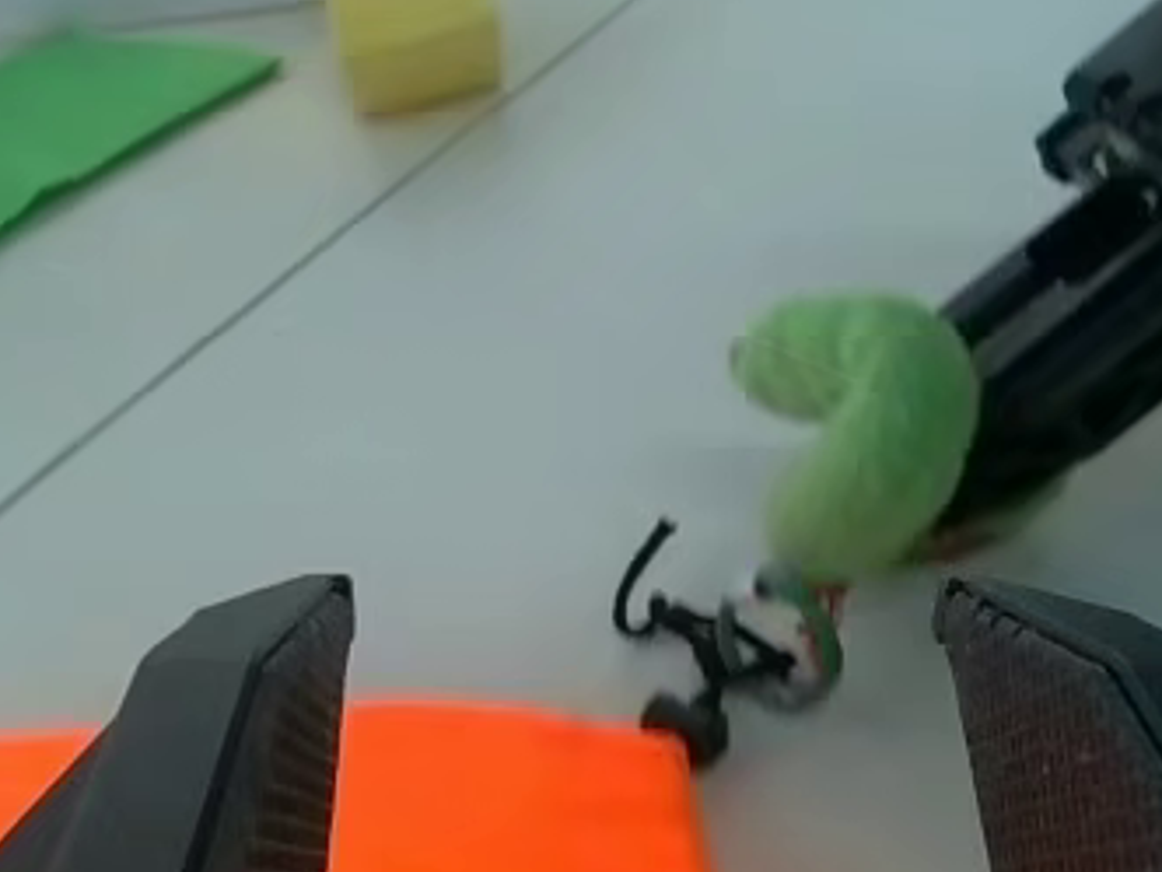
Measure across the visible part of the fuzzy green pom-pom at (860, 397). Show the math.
True size ≈ 4.1 cm
Edges: (838, 297), (897, 564)
Apparent size = √((897 - 838)² + (564 - 297)²) = 273 px
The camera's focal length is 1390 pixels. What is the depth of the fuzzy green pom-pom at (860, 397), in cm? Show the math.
Depth = focal length · true size / apparent size = 1390 · 4.1 / 273 = 20.9 cm
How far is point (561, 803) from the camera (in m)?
0.192
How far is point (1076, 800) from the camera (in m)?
0.083
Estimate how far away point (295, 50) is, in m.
0.507
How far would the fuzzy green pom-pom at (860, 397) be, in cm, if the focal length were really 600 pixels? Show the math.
Depth = focal length · true size / apparent size = 600 · 4.1 / 273 = 9.0 cm
